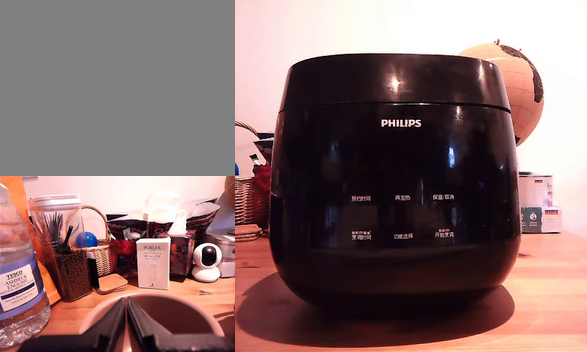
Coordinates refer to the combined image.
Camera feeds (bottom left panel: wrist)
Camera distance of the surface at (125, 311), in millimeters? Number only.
115
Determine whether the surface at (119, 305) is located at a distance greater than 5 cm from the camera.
yes
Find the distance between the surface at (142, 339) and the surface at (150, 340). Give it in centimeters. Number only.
1.4
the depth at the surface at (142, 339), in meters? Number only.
0.074
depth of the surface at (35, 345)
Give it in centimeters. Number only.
5.5
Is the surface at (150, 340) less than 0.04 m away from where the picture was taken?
no
